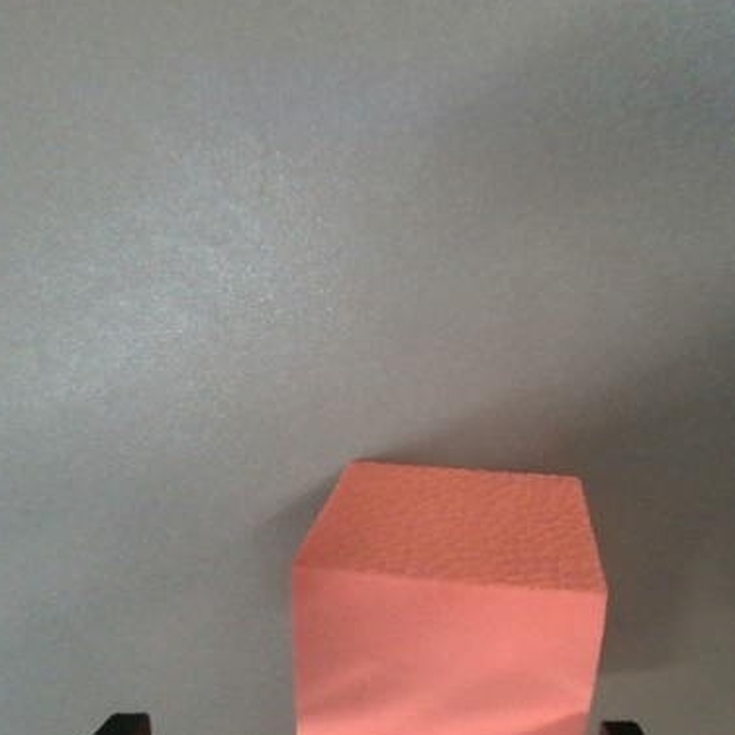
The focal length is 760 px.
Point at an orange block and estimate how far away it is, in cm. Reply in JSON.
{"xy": [449, 583], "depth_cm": 14.2}
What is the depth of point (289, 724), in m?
0.230
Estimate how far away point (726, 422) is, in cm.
18.8
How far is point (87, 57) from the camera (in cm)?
17.2
